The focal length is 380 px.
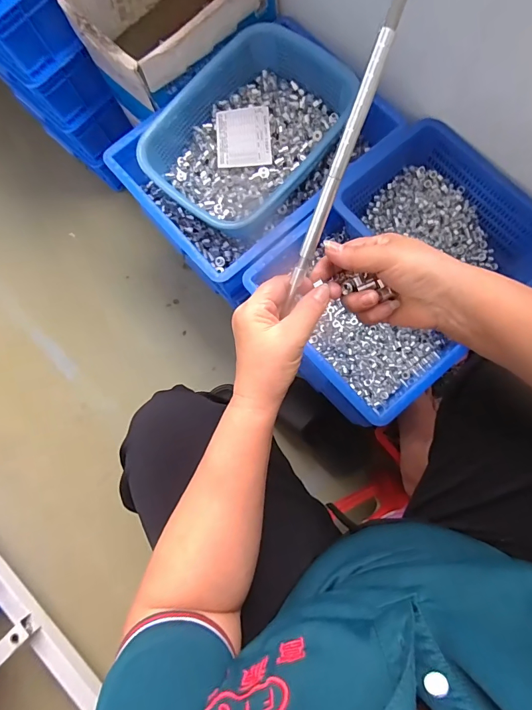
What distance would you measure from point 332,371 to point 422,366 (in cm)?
15.4

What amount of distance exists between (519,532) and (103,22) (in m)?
0.98

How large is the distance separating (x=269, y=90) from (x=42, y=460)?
0.91 metres

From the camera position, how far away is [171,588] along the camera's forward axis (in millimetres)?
311

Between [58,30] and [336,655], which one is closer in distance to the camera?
[336,655]

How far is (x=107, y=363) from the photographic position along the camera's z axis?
2.888 feet

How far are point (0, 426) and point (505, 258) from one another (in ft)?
3.62

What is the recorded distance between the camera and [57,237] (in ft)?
3.21

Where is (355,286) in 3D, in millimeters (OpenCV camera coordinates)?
(84, -63, 345)

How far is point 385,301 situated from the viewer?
335 millimetres

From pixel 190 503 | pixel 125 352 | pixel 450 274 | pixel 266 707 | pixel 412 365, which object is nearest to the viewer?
pixel 266 707

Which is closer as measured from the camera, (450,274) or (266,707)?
(266,707)

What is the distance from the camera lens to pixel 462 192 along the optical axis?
0.61 meters

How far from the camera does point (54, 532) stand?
0.86 m

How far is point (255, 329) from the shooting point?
318 millimetres

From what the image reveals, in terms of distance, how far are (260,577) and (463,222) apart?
0.60 metres

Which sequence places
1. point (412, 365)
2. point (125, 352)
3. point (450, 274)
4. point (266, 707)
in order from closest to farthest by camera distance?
point (266, 707) < point (450, 274) < point (412, 365) < point (125, 352)

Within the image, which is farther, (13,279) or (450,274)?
(13,279)

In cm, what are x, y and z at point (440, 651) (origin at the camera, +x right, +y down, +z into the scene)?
(9.4, 15.9, 20.1)

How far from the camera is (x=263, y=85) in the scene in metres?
0.67

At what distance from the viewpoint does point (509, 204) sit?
0.57 m

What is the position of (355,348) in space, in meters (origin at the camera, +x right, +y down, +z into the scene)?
(0.150, -0.011, 0.624)

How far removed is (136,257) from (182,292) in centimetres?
14.8
